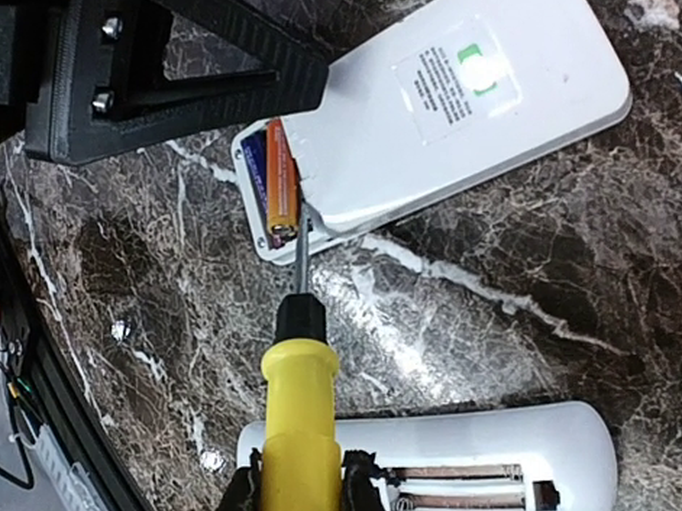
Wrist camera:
Can you tell how far the white remote control near (456, 91) is from the camera?

5.2 in.

Which is farther from the spot the photo was taken from, the yellow-handled screwdriver near (300, 439) or the orange battery near (280, 186)?

I'd go with the orange battery.

How much distance separates the camera from the surface at (274, 271)?

That's 7.7 in.

Checking: how far is the surface at (377, 366) from my camera right now?

It's roughly 6.7 in from the lens.

Between the surface at (233, 78) and the surface at (39, 26), which is at greater depth?

The farther one is the surface at (233, 78).

So is the surface at (320, 478) further from the camera than 2 in, would you say? (Y/N)

Y

Does the gap between the lens and the surface at (299, 401) exceed 1.9 in? (Y/N)

Y

